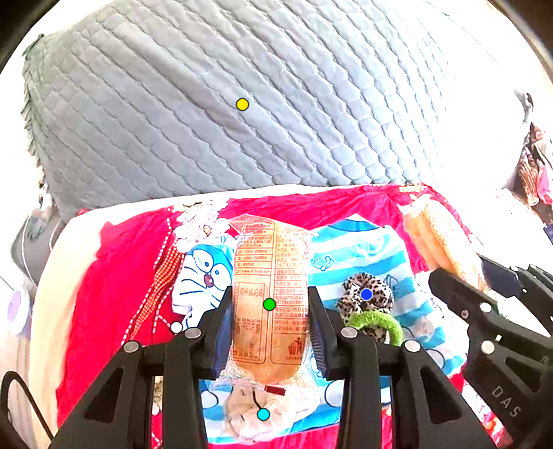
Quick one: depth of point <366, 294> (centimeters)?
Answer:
~25.2 cm
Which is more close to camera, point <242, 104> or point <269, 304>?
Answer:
point <269, 304>
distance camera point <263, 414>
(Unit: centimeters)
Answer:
~13.7 cm
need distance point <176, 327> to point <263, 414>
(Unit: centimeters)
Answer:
~16.1 cm
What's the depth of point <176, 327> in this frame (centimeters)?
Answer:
~23.9 cm
